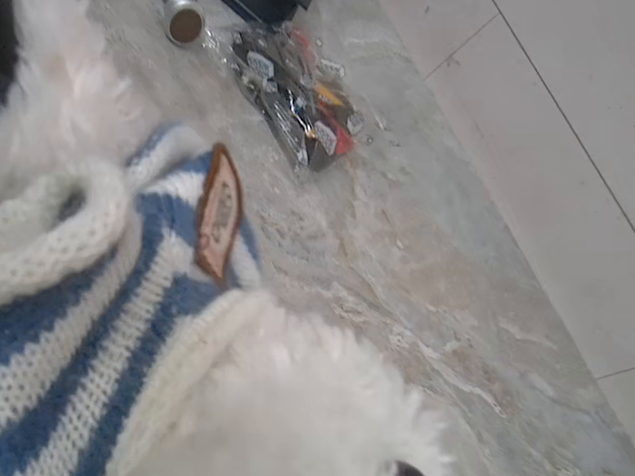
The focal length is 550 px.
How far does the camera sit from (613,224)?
24.24 inches

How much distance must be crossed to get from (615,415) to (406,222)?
11.40 inches

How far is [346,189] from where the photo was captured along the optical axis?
0.483 m

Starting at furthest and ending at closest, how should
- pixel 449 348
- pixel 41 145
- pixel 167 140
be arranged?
pixel 449 348, pixel 167 140, pixel 41 145

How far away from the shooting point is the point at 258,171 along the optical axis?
0.423m

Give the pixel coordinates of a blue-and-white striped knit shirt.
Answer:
[64, 383]

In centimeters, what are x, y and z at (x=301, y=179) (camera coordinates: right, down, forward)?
(-1.8, -4.0, 45.1)

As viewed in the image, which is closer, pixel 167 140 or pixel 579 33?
pixel 167 140

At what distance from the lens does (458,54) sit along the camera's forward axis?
26.37 inches

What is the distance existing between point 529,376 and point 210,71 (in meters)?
0.357

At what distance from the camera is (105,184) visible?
0.347ft

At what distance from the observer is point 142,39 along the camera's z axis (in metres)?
0.404

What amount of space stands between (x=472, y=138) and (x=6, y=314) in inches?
24.62

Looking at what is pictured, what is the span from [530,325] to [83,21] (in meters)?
0.518

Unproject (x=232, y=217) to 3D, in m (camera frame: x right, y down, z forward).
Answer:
(-0.021, -0.004, 0.137)

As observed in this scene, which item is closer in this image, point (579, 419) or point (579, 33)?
point (579, 419)

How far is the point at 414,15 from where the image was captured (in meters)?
0.687

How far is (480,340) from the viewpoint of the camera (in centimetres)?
51.1
